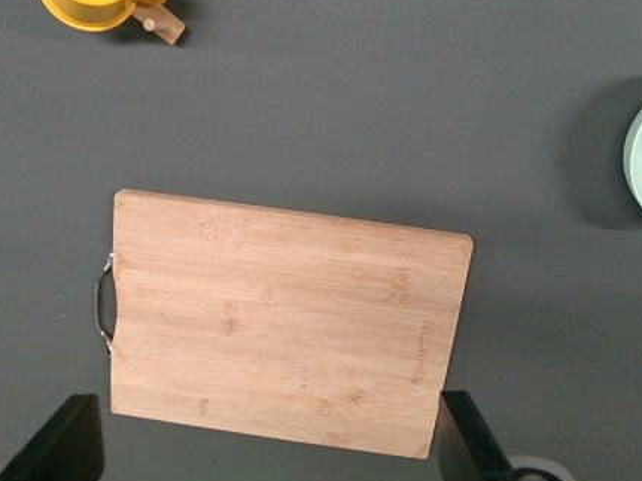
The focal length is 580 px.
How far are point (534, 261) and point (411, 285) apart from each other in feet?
0.379

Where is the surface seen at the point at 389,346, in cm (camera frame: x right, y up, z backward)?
(6.5, -10.0, -56.0)

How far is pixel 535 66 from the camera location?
48.5 cm

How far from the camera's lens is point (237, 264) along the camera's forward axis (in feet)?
1.773

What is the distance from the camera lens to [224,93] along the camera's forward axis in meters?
0.504

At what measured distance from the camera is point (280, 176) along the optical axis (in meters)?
0.525

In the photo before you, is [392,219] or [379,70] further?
[392,219]

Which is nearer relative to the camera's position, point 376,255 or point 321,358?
point 376,255

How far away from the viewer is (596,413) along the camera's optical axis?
58.6 cm

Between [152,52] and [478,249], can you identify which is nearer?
[152,52]

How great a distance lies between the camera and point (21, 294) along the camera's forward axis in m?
0.574

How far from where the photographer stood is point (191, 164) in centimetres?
52.5

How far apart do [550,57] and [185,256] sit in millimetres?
368

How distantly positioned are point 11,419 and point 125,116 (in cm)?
36.0

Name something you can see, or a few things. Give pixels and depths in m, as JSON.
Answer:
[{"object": "bamboo cutting board", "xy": [289, 322], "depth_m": 0.557}]

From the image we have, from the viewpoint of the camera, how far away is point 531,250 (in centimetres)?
53.6

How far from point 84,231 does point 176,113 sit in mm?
149

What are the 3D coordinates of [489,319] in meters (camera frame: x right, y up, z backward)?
(0.161, -0.075, -0.560)
